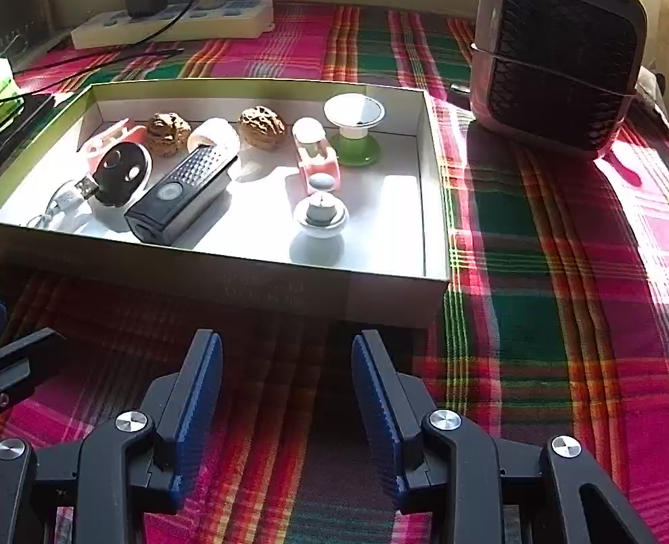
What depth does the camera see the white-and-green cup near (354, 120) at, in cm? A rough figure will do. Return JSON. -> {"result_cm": 22}
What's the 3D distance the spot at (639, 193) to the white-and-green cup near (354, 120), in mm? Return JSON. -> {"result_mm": 227}
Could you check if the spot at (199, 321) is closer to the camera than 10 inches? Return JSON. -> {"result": true}
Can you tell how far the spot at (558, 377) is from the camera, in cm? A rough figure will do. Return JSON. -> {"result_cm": 16}
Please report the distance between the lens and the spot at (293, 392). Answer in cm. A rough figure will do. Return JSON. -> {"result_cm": 16}
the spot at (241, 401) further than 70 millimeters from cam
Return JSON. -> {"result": true}
